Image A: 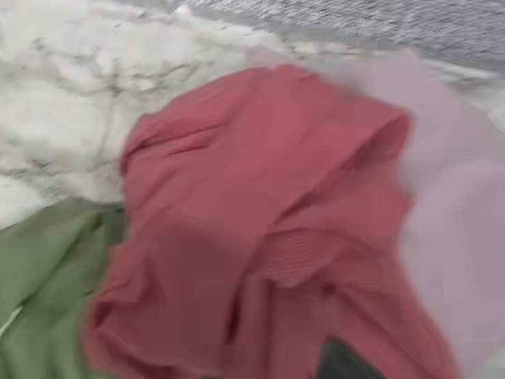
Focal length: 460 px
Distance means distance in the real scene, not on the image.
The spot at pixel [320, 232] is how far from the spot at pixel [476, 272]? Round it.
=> 8 centimeters
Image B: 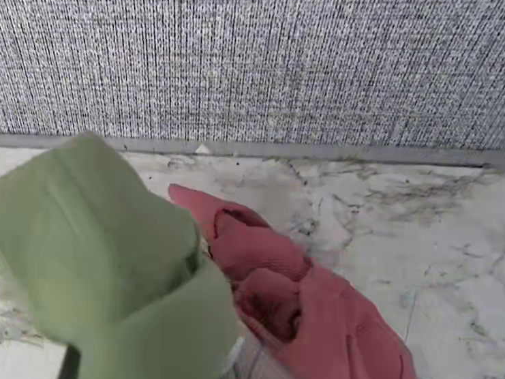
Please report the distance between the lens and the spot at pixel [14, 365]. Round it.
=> 41 centimeters
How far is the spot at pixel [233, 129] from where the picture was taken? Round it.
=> 59 centimeters
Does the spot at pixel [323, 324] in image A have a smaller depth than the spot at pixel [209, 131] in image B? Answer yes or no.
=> Yes
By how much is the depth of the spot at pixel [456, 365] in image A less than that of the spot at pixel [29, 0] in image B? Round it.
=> 19 centimeters
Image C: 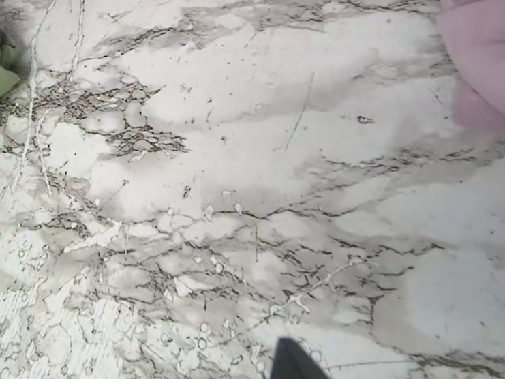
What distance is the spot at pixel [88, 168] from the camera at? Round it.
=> 34 centimeters
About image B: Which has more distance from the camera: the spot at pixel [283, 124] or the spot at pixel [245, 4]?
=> The spot at pixel [283, 124]
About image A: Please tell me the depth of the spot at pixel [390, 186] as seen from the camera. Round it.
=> 25 centimeters
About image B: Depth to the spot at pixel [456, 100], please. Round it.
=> 58 centimeters
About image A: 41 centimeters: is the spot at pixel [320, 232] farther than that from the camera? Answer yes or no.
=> No
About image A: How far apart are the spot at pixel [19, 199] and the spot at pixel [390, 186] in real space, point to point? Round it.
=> 22 centimeters
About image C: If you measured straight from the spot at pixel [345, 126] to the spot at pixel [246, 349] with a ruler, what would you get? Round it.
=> 13 centimeters
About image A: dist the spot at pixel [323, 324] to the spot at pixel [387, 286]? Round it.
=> 3 centimeters
